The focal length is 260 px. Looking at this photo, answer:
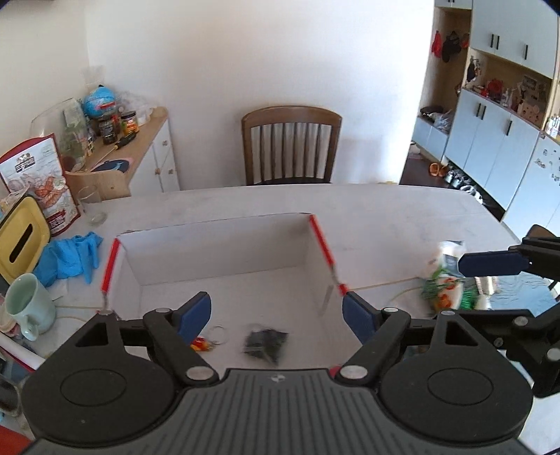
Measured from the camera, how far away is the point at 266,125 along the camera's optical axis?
109.1 centimetres

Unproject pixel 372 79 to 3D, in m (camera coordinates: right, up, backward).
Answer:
(0.464, 0.752, -1.062)

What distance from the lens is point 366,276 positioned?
0.422 meters

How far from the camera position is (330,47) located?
935 millimetres

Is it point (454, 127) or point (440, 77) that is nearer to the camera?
point (454, 127)

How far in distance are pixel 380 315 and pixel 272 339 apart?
0.785 feet

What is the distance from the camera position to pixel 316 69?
1.006 metres

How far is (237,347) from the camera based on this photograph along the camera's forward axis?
0.322 m

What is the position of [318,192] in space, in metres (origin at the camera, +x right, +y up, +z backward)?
(0.096, 0.094, -0.600)

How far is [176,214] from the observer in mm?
527

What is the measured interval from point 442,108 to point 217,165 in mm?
2858

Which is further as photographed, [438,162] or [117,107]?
[438,162]

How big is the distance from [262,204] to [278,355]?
0.338 meters

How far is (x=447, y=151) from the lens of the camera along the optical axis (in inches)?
89.80

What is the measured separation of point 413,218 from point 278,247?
0.352 metres

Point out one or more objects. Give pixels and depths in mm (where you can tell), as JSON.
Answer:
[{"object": "wooden chair", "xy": [290, 147], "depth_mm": 1190}, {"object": "ring", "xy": [205, 343]}, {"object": "pale green mug", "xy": [26, 304]}, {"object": "glass", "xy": [91, 207]}, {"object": "yellow-lidded bin", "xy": [19, 241]}, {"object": "small dark bag", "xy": [265, 343], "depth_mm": 305}]

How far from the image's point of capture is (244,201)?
56.6 centimetres

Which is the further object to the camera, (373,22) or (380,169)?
(380,169)
